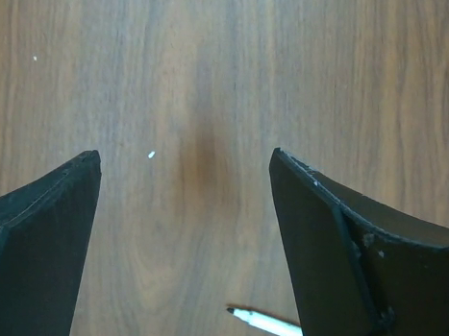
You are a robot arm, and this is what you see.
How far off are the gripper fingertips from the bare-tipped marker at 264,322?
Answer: 181 millimeters
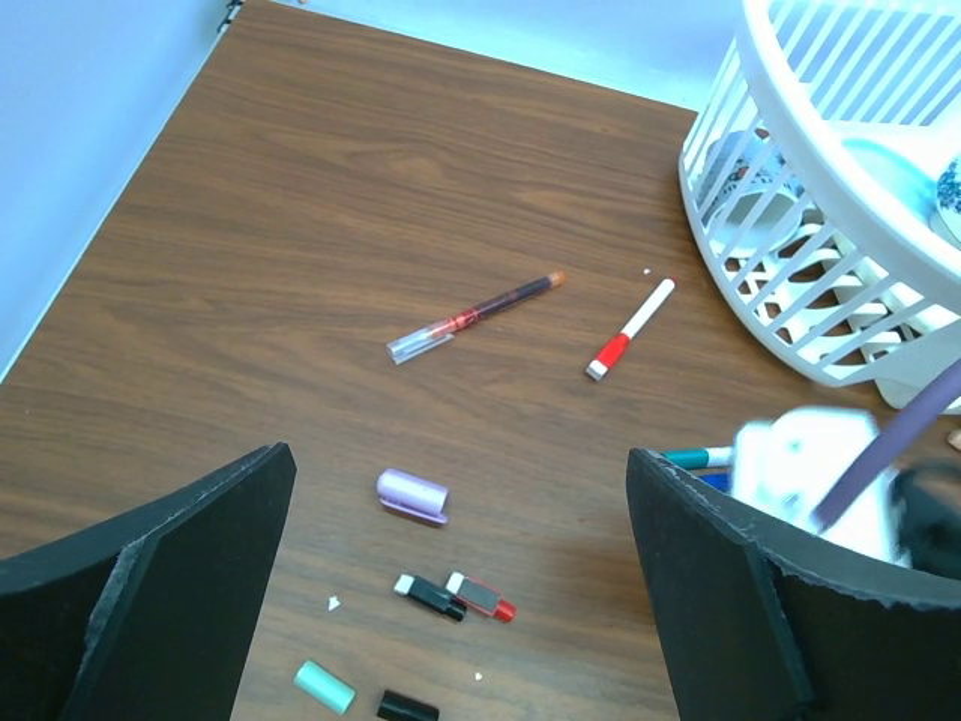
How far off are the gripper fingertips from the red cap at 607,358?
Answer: 270 millimeters
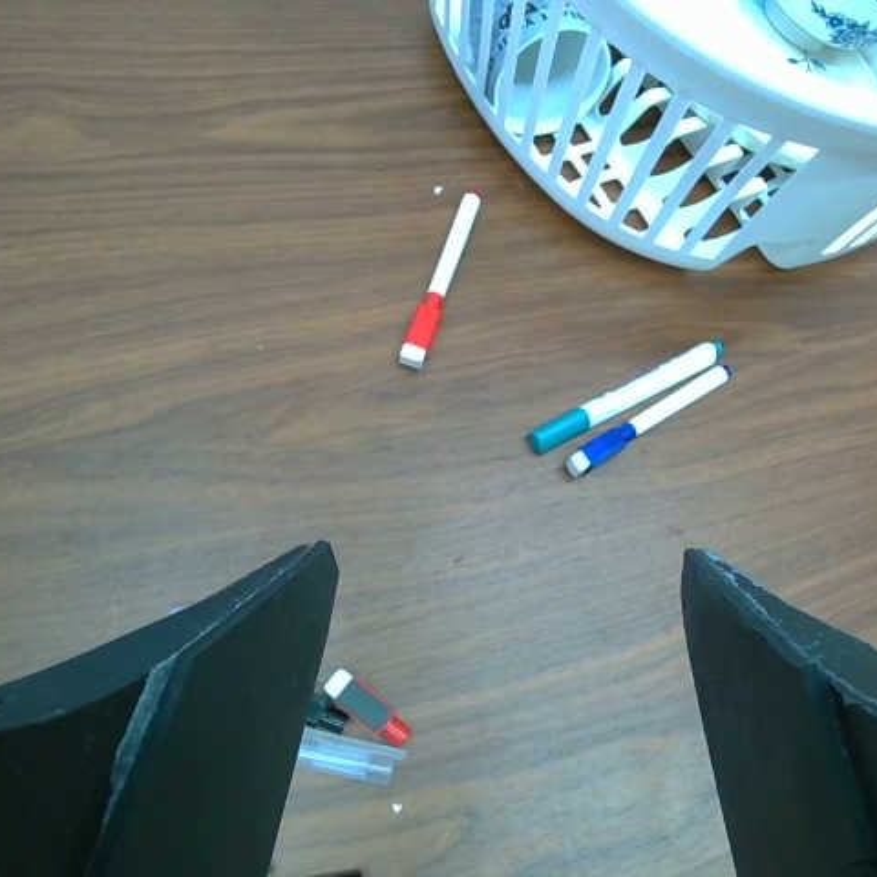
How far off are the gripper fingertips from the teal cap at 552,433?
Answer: 205 millimeters
